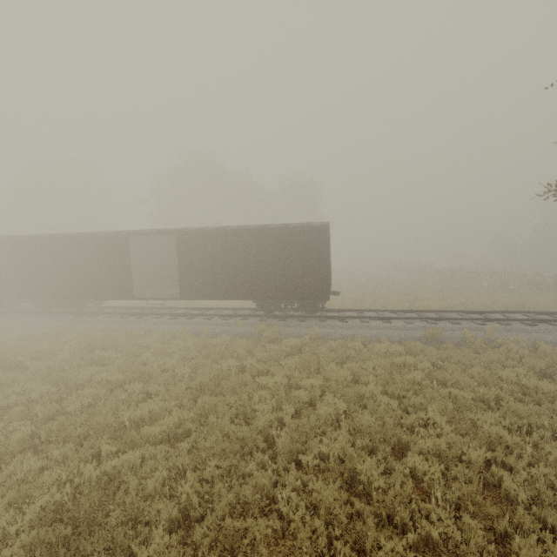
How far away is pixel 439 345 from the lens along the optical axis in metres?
11.5

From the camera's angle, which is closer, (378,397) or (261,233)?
(378,397)

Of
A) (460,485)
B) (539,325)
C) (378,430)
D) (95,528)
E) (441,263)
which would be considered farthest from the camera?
(441,263)

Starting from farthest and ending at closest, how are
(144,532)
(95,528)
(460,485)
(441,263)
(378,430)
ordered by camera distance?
1. (441,263)
2. (378,430)
3. (460,485)
4. (95,528)
5. (144,532)

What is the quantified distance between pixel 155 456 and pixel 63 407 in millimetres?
3845

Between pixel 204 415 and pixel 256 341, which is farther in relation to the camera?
pixel 256 341

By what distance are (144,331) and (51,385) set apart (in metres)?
5.40

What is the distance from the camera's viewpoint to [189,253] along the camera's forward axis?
1458cm

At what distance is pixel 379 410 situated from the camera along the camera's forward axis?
22.2 feet

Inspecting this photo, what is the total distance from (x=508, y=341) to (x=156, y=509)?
12664mm

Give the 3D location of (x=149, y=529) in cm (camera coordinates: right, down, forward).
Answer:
(-210, 407, 452)

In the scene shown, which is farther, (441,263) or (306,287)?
(441,263)

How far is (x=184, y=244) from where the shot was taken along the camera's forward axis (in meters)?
14.6

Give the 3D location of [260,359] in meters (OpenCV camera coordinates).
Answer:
(-0.67, 3.02, 10.46)

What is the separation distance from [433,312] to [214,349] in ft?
38.0

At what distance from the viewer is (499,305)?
17.0 metres

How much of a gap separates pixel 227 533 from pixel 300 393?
3907mm

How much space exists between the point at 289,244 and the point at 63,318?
14058 millimetres

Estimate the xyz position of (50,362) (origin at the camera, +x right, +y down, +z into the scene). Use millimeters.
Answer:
(-8217, 3032, 10055)

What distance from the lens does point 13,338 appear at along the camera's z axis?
13086 millimetres
